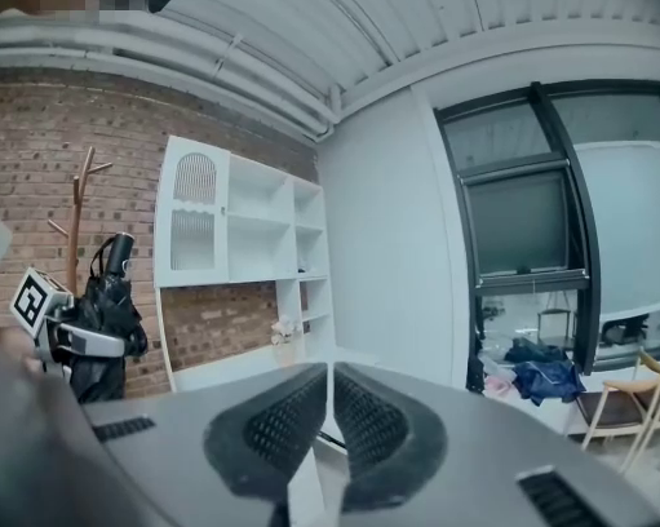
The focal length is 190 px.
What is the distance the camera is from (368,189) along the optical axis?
1489mm

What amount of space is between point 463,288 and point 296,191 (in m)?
1.271

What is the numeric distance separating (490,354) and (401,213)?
1.382 m

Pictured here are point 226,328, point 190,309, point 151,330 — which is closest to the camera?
point 151,330

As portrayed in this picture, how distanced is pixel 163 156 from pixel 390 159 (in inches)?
59.55

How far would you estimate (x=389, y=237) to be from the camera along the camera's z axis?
4.530 feet

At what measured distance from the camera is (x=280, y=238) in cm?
119.2

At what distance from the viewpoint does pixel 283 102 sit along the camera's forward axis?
1.189 meters

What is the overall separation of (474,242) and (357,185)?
1009mm

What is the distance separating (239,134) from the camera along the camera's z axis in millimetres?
1236

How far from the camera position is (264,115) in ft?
4.481

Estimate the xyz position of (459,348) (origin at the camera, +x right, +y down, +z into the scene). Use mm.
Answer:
(814, 526, 1041)

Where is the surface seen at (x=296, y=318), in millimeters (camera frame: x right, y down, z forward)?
(-198, 324, 1118)

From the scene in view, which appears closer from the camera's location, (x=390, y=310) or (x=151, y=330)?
(x=151, y=330)

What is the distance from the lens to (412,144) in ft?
4.118

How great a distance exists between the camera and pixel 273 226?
113.1 centimetres

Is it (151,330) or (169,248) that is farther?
(151,330)

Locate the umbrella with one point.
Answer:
(107,305)
